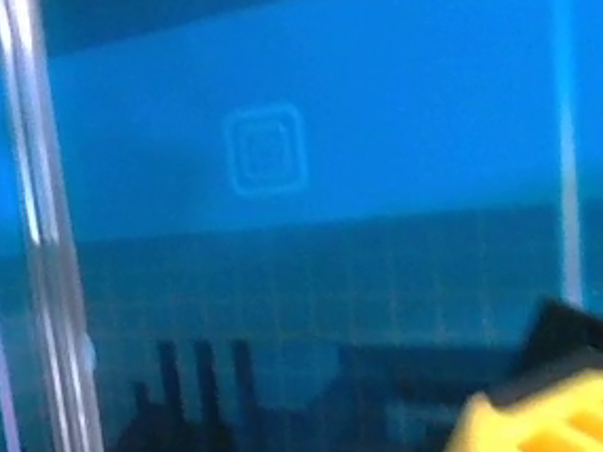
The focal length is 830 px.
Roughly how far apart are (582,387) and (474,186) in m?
0.537

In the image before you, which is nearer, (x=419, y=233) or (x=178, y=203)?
(x=419, y=233)

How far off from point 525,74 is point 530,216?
0.104m

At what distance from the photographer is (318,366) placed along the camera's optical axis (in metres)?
0.755

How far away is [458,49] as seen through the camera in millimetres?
680

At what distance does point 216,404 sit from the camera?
0.804 metres

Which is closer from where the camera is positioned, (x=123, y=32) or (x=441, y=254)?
(x=441, y=254)

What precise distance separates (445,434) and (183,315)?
271 mm

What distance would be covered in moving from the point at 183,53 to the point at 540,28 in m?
0.307

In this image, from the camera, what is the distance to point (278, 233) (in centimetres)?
75.8

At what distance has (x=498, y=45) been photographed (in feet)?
2.188

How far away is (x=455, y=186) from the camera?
2.262ft

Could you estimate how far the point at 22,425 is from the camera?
31.98 inches

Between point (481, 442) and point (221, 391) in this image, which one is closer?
point (481, 442)

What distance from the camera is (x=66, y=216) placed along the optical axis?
85.1cm

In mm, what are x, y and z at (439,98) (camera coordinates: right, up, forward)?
(104, 98, 689)

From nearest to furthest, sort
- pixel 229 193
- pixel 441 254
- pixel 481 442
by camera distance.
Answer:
pixel 481 442 → pixel 441 254 → pixel 229 193

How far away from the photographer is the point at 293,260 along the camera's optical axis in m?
0.754

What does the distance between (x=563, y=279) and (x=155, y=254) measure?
37.2 centimetres

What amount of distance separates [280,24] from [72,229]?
0.997ft

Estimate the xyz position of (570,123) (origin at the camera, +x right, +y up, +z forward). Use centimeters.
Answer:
(19.0, 7.2, 65.2)

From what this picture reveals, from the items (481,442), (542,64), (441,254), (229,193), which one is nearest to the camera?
(481,442)

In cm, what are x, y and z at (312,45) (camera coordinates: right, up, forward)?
(0.6, 15.0, 72.7)
